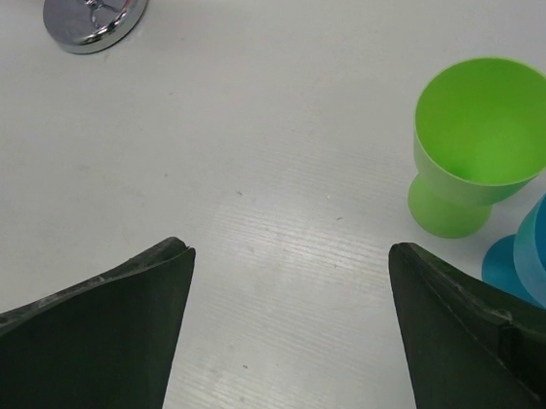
> Work out how far the point at x=526, y=322 is from the camera's viewpoint. Give it in mm.
73
> distance from the point at x=222, y=313 to the point at x=62, y=148? Give it in mm.
291
> Tell me the distance between the camera and the point at x=200, y=26. Give it in mm.
522
